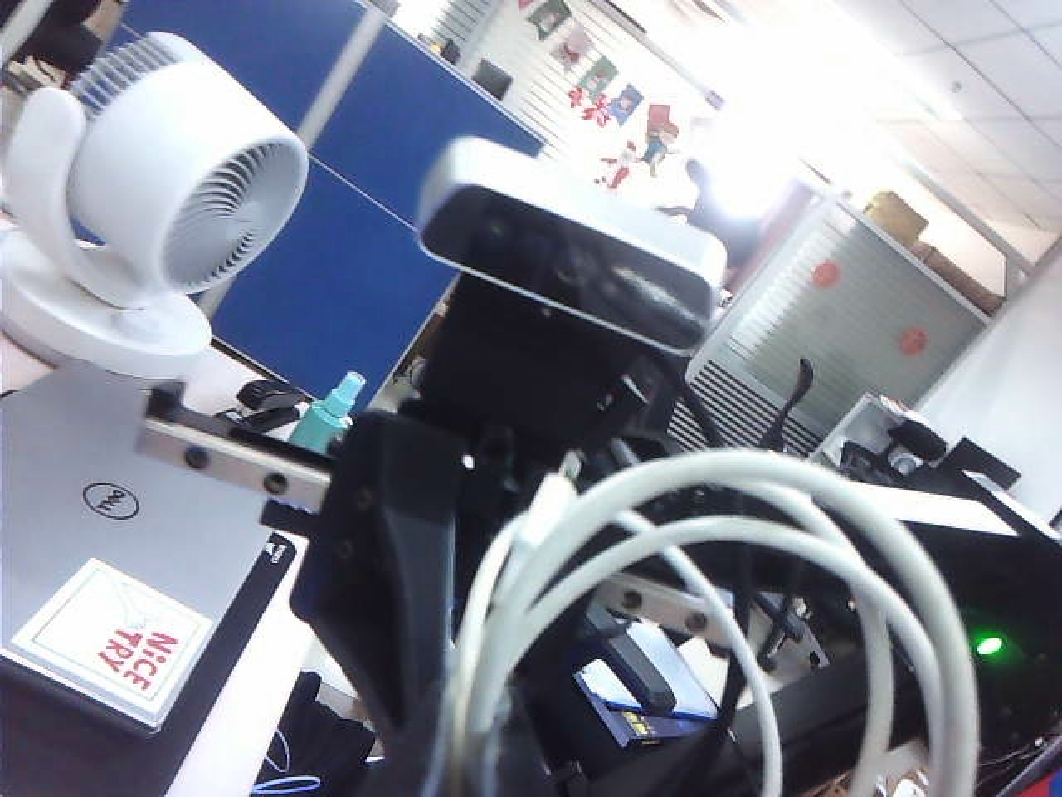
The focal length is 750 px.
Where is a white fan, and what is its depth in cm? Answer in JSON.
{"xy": [171, 165], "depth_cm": 63.9}
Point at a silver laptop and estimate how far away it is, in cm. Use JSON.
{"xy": [126, 548], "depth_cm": 54.3}
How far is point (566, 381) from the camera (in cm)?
20.6
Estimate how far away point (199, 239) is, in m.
0.725
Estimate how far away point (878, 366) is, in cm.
529.0
